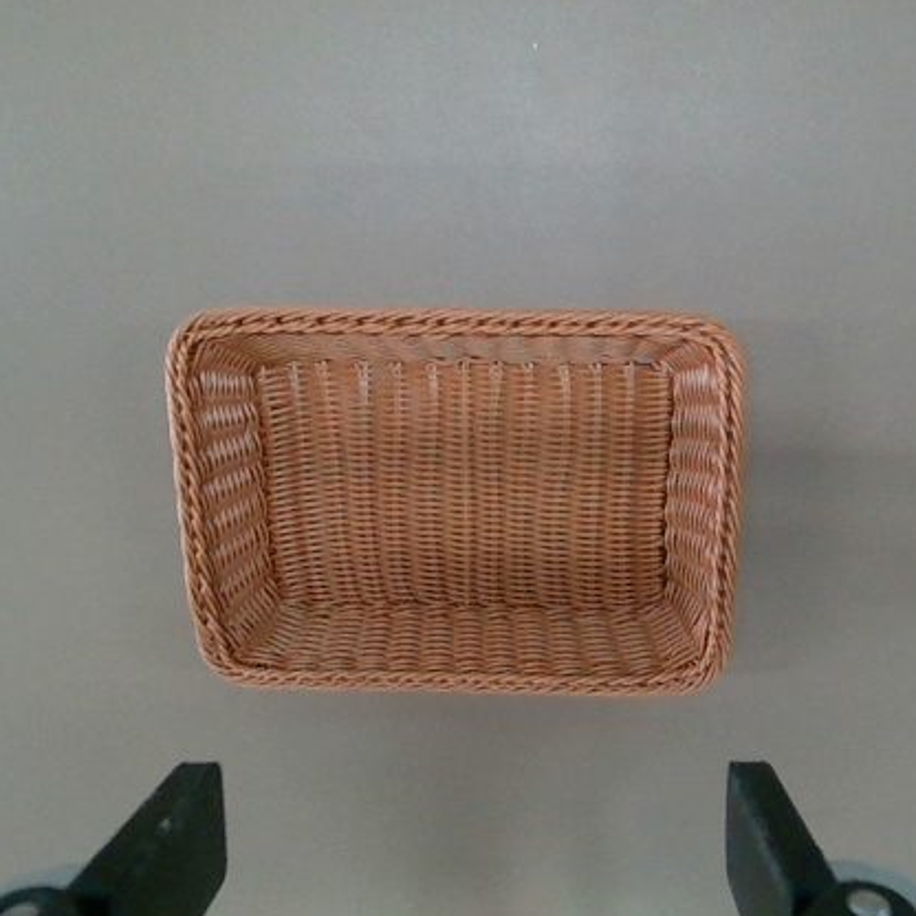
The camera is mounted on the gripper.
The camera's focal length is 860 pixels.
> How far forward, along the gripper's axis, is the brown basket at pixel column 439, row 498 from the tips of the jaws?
Roughly 414 millimetres.
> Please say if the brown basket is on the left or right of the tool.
The brown basket? left.
